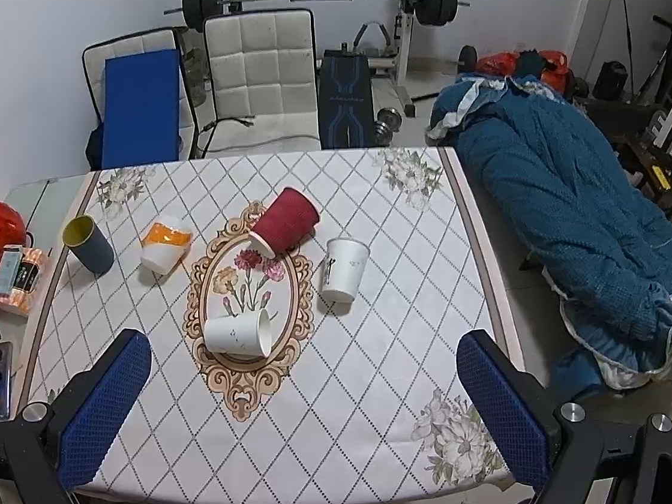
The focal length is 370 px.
Poking the orange-and-white cup near x=165, y=243 so it drifts away from the white paper cup near x=345, y=269: left or right side, as the camera sees it?
=> right
If a vertical crop line were drawn between the white paper cup near x=345, y=269 and the dark green cup near x=89, y=243, which side, right or left, should you keep to retain the white paper cup near x=345, y=269?
=> right
Putting the red cup near x=285, y=219 into the spot the dark green cup near x=89, y=243 currently occupies means moving it which way in the image, left or right?
=> left
After the wrist spins the camera half a turn around its viewing axis, where would the red cup near x=285, y=219 be relative to the orange-and-white cup near x=165, y=243: left or right?
=> left
